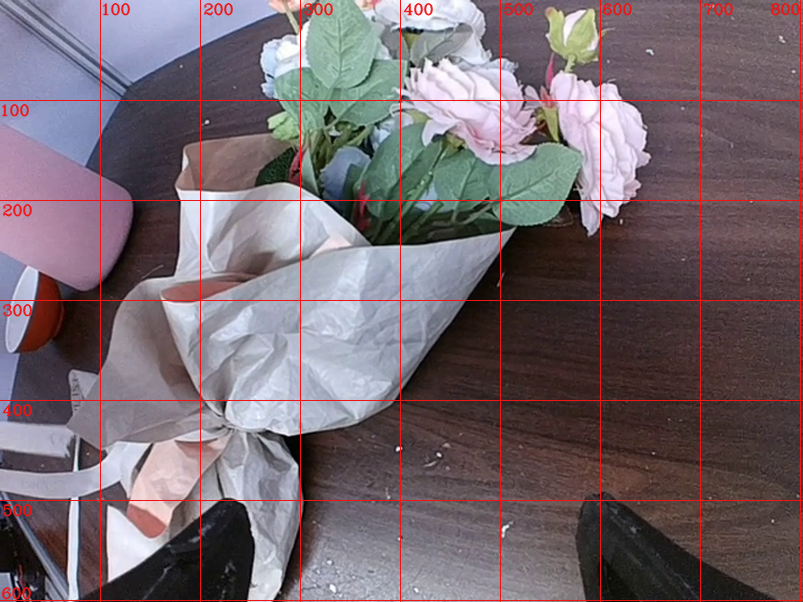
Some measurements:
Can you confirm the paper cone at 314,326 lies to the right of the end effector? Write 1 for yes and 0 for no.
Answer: 0
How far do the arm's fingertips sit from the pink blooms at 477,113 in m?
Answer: approx. 0.155 m
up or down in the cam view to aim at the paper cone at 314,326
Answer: up
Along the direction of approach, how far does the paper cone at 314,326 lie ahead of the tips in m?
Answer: approx. 0.086 m
